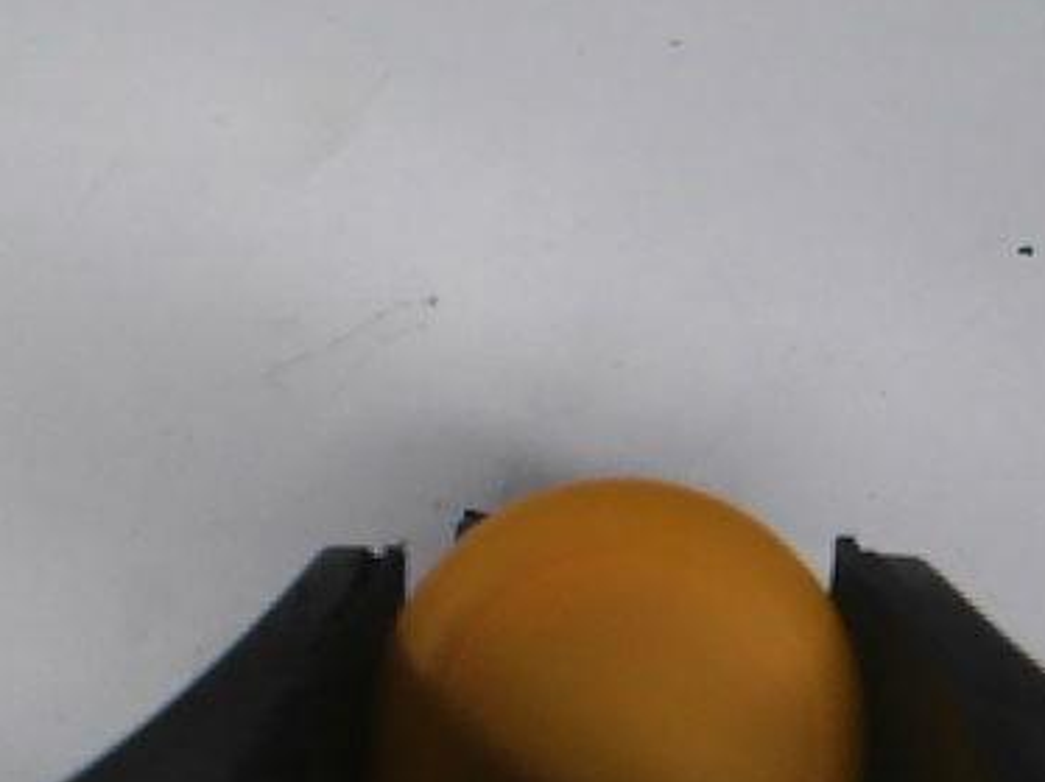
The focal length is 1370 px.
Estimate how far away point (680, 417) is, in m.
0.187
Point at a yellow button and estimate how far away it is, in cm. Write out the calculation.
Position in the image: (621, 733)
Edges: (375, 741), (861, 741)
Span in the image = 861 − 375 = 486 px
Actual span ≈ 3.8 cm
Distance from the camera = focal length × actual span / span in the image = 1370 × 3.8 / 486 = 10.7 cm
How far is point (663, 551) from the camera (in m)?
0.109
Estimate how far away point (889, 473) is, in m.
0.188
